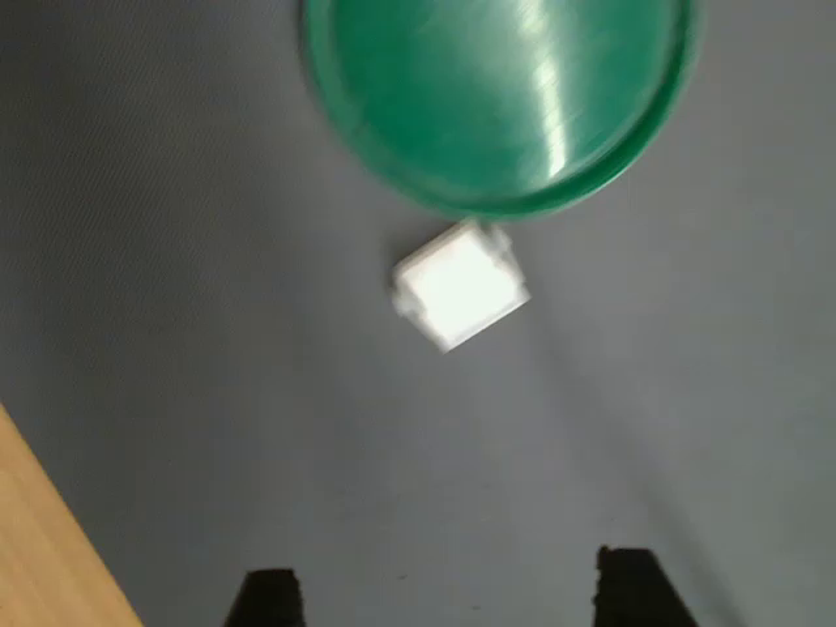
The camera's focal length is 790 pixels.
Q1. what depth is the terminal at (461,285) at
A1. 20.0 cm, roughly.

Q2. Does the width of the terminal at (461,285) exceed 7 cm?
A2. No.

